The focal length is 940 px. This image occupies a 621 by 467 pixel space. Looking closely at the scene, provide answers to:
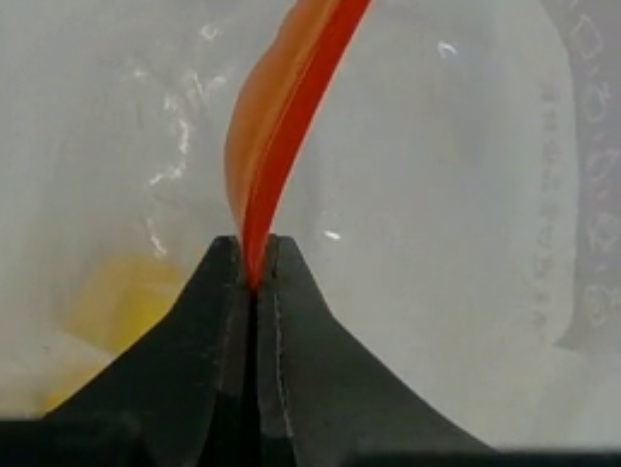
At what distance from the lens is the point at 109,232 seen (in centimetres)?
35.7

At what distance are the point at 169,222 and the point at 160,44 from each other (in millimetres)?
73

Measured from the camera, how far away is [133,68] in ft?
1.207

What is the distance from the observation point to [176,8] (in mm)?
378

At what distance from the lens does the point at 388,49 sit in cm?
43.3

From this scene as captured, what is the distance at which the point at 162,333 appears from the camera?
103mm

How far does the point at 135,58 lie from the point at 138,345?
0.939 feet

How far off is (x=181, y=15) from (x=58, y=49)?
53 mm

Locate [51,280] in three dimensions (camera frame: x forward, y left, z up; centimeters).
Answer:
(34.7, 9.6, -1.7)

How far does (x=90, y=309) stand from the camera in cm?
35.0

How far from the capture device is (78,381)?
1.134 ft

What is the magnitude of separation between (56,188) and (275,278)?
246mm

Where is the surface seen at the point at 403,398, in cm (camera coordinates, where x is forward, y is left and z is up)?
(8.8, -0.8, -1.5)

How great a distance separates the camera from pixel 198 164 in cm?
37.3

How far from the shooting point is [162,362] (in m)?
0.095

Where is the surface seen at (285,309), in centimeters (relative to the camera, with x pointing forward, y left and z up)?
(11.1, 0.3, -0.9)
